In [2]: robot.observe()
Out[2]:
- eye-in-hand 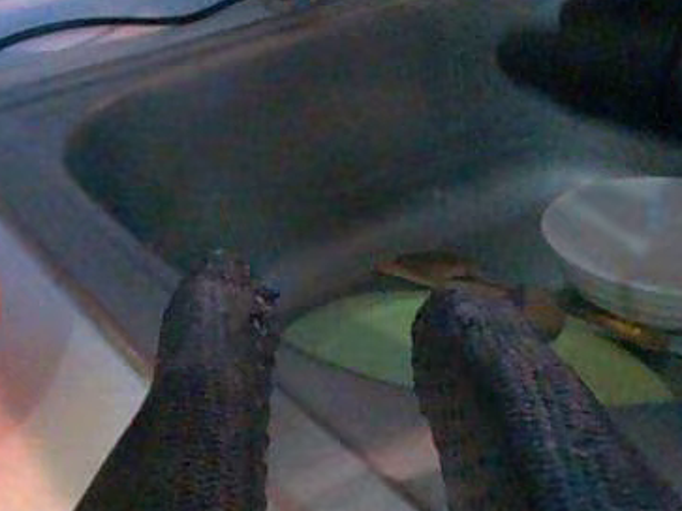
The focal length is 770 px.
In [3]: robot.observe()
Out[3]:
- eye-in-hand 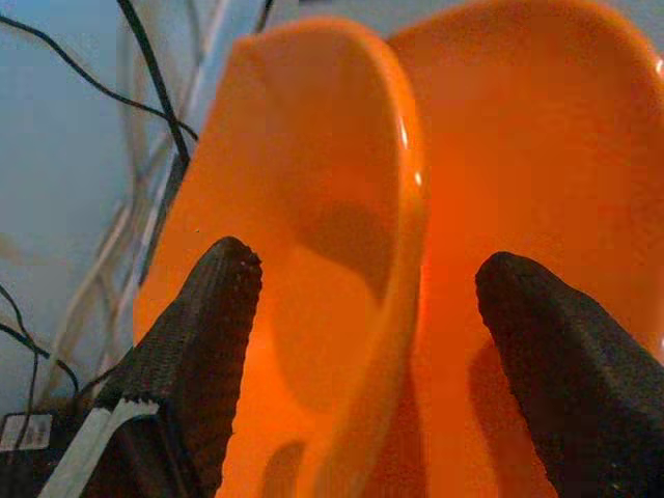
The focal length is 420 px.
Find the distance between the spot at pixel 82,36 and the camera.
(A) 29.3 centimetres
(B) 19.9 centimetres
A
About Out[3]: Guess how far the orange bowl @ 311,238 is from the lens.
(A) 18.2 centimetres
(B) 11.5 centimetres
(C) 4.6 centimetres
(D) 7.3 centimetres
A
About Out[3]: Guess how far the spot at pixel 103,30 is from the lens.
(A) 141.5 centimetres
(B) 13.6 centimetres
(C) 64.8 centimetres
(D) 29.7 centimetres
D
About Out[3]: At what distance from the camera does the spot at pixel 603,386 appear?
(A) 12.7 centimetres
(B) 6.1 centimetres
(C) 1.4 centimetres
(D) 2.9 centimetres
B
